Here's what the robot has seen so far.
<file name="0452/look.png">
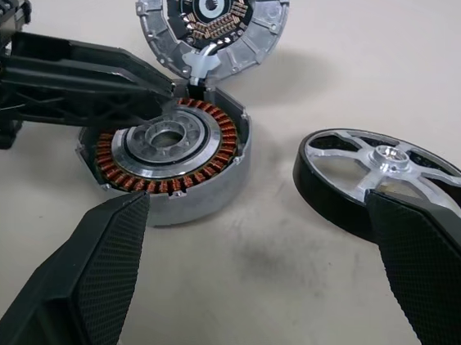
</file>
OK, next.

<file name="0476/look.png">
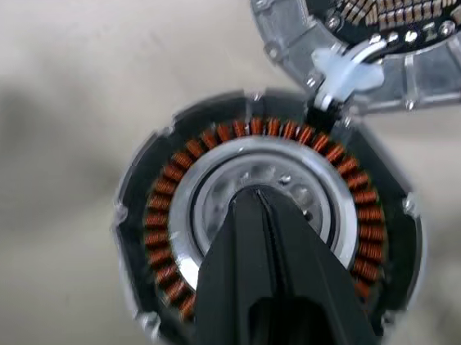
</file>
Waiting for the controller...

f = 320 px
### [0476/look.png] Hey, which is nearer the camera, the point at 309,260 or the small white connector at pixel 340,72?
the point at 309,260

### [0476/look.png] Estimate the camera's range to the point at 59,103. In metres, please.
approximately 0.155 meters

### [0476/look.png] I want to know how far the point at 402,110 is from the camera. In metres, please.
approximately 0.105 meters

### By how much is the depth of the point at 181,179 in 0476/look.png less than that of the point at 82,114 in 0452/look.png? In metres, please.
0.029 meters

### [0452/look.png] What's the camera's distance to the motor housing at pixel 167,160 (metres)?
approximately 0.160 meters

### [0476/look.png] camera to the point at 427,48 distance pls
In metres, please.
approximately 0.095 meters

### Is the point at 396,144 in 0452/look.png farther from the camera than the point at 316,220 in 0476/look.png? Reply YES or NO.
YES

